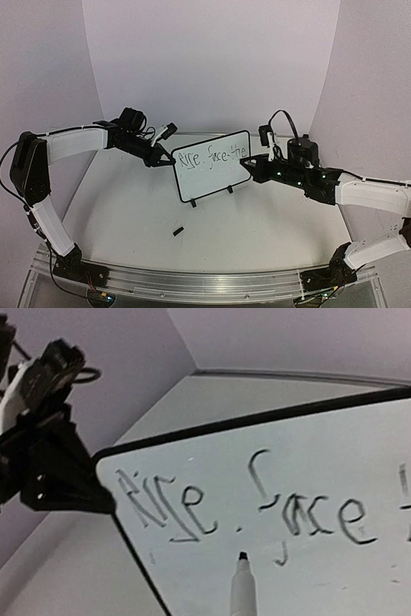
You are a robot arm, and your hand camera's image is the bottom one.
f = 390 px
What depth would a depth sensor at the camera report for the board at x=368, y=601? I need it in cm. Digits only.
24.3
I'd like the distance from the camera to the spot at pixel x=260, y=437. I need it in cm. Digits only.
22.1
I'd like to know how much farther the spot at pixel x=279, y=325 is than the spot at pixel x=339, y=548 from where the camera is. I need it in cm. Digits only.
43.0
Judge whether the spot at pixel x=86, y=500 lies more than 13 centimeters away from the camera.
yes
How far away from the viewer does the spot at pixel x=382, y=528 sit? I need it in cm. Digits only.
21.4
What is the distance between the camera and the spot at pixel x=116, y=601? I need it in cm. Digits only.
46.5
